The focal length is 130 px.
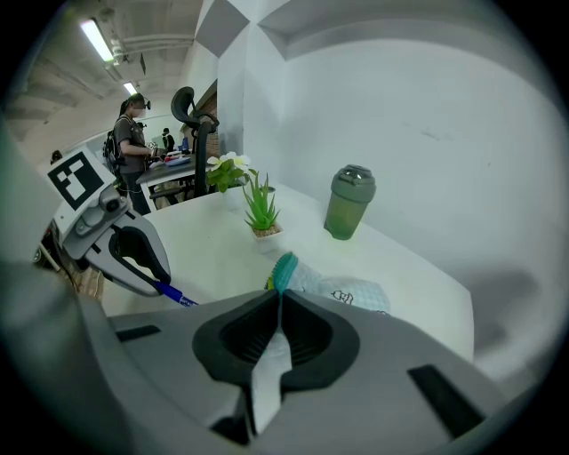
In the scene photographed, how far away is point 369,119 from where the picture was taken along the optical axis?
297mm

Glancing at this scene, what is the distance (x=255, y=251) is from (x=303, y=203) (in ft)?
0.838

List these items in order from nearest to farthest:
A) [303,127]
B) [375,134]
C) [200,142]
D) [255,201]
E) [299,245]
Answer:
1. [255,201]
2. [299,245]
3. [375,134]
4. [200,142]
5. [303,127]

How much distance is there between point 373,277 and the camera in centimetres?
21.5

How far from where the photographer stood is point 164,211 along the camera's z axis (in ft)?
1.104

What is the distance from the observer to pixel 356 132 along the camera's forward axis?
0.346m

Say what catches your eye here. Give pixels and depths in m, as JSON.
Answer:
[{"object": "pen", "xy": [176, 295], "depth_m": 0.128}]

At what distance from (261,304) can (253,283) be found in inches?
4.77

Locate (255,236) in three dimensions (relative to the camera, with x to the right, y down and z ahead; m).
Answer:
(-0.046, 0.020, 0.215)

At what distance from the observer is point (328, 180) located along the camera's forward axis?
0.494 m

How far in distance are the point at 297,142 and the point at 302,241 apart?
0.465m

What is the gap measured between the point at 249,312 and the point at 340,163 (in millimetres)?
500

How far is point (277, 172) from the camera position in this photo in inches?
27.51

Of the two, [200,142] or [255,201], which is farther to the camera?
[200,142]

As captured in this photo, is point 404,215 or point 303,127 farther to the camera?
point 303,127

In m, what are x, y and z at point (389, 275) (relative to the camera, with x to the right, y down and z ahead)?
(0.214, 0.102, 0.219)

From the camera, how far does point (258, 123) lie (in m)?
0.497

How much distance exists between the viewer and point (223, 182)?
28.4 cm
